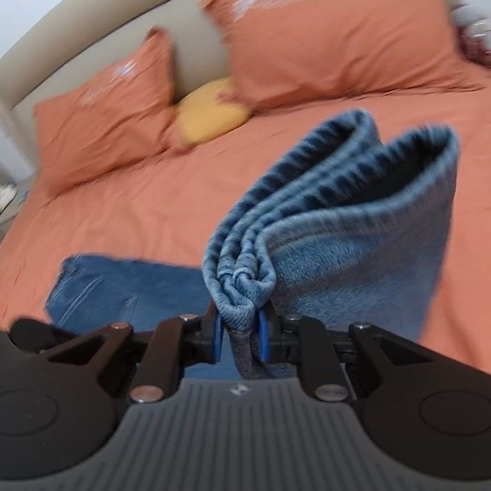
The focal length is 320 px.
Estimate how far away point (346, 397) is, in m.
0.06
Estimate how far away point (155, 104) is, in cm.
81.7
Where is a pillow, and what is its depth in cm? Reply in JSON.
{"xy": [299, 42], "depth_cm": 66.2}
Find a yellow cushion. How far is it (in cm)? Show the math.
Pixel: (208, 112)
Opposite edges: (178, 127), (232, 100)
Size in pixels = √((232 − 178)² + (127 − 100)²) = 60 px
True size ≈ 16.4 cm
Depth = focal length × true size ÷ size in pixels = 320 × 16.4 ÷ 60 = 87.5 cm
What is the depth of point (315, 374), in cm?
6.4
